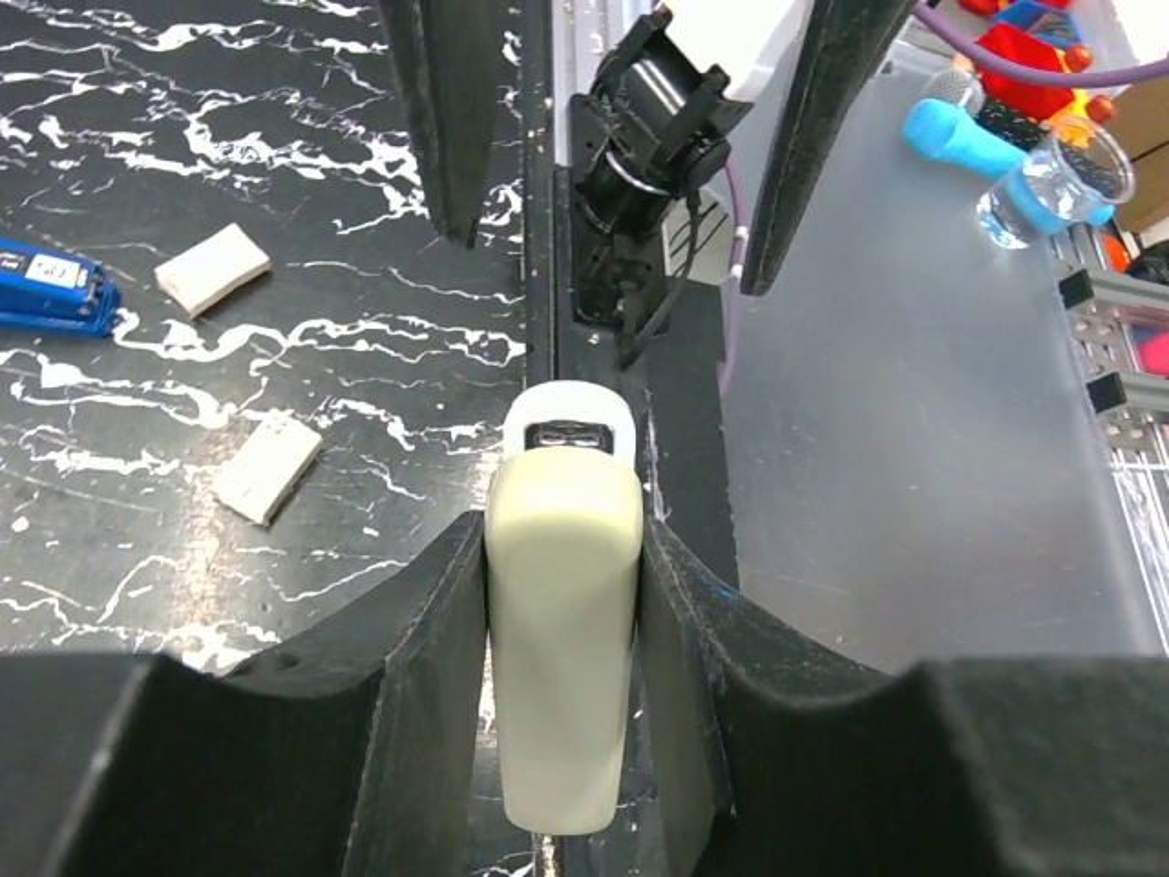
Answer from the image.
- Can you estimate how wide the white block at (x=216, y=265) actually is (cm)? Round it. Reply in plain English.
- Side to side, the width of the white block at (x=216, y=265) is about 3cm.
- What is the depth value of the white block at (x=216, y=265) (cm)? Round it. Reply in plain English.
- The white block at (x=216, y=265) lies at roughly 41cm from the camera.
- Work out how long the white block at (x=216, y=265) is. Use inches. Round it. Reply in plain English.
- From one end to the other, the white block at (x=216, y=265) is roughly 2in.
